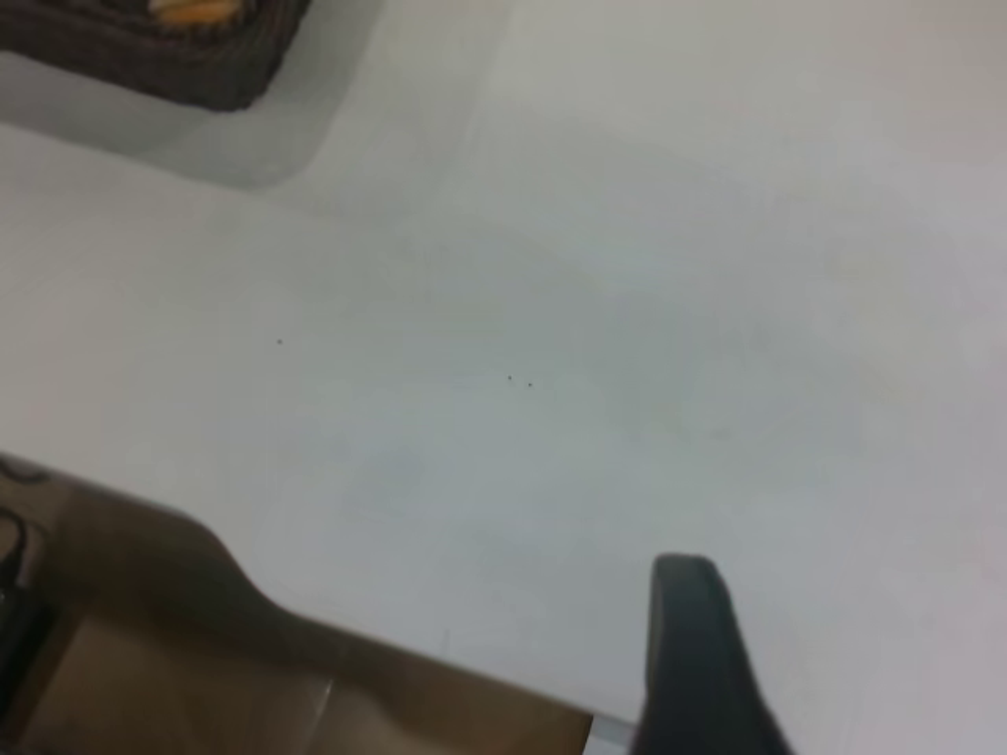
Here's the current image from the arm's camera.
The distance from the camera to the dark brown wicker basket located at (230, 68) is 415 mm.
